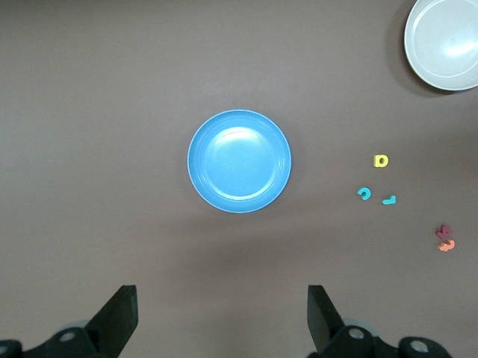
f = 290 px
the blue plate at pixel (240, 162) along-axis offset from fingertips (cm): 41
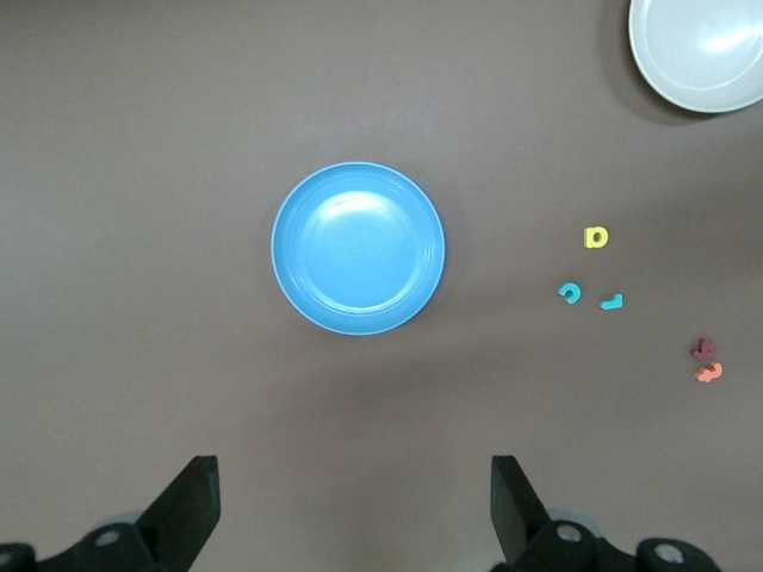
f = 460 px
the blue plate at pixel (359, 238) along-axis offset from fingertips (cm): 39
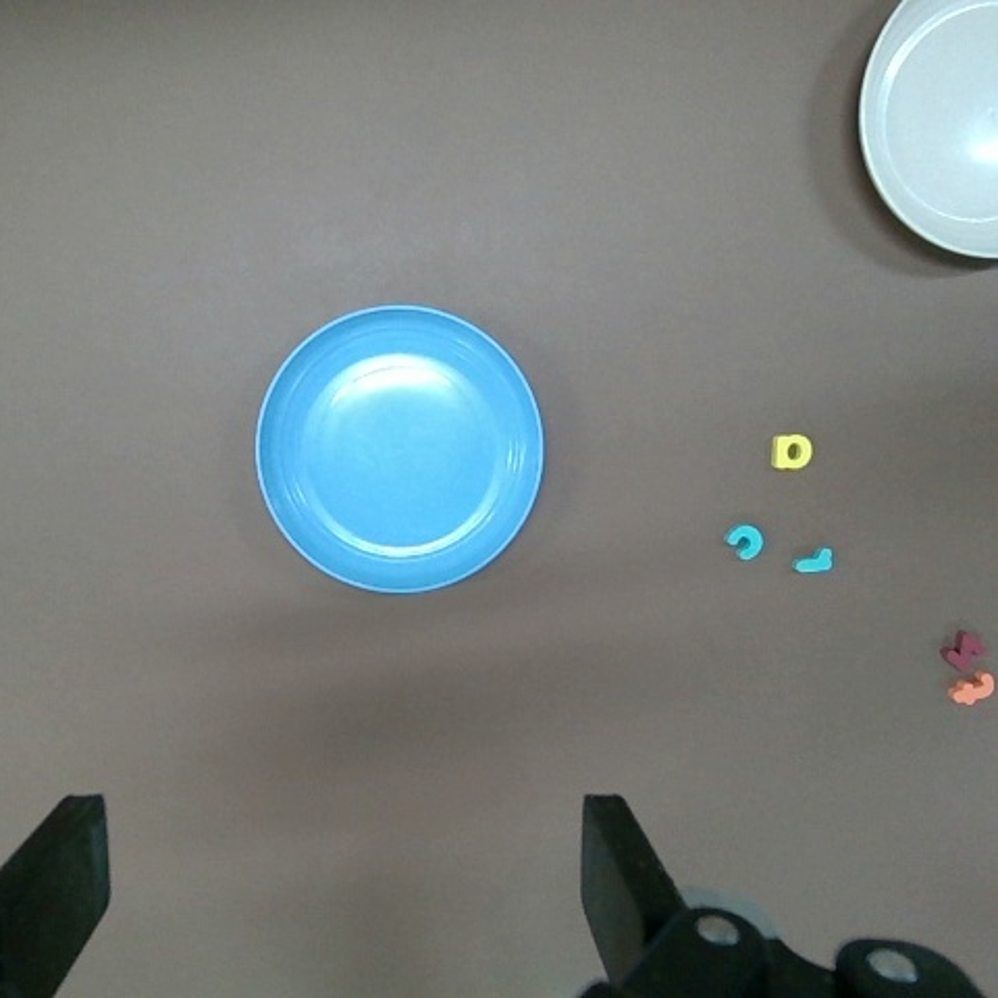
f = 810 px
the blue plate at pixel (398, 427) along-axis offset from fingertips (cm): 41
